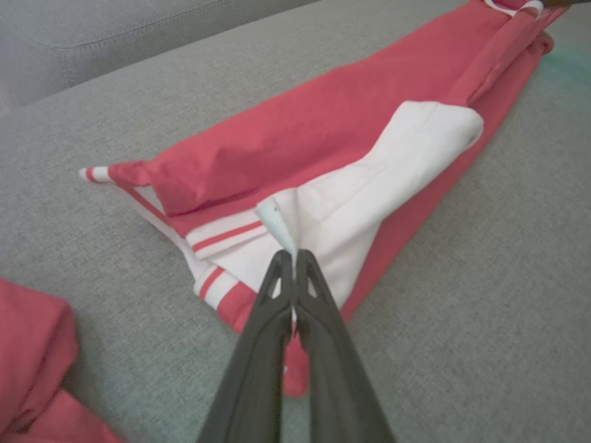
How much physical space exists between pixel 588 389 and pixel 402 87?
22.2cm

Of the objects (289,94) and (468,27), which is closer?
(289,94)

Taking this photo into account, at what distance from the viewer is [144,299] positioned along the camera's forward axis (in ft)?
0.468

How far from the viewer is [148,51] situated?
420 mm

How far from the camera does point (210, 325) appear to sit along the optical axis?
0.453 feet

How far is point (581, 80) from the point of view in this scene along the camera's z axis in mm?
293

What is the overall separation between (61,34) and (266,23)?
27.7cm

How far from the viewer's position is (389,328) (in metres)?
0.142

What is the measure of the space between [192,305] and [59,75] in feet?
1.399

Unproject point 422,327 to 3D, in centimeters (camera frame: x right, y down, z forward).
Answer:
(6.2, 5.2, 14.4)

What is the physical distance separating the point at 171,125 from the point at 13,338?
15.9 centimetres

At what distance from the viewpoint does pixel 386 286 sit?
15.5 cm

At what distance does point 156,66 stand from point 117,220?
0.172m

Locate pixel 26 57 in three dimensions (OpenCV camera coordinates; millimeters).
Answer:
(-369, -226, 399)

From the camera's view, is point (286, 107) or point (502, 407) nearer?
point (502, 407)

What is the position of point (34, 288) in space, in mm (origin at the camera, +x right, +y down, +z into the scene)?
(-130, 34, 143)

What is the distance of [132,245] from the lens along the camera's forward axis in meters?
0.159

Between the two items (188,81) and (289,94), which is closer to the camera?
(289,94)

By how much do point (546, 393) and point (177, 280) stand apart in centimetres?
18.5

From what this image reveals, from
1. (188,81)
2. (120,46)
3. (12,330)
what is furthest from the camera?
(120,46)

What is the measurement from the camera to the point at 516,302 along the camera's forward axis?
155mm

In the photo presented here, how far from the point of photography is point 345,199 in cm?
15.6

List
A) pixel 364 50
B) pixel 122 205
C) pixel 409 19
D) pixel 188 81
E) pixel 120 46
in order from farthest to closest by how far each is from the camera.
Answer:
pixel 120 46 → pixel 409 19 → pixel 364 50 → pixel 188 81 → pixel 122 205
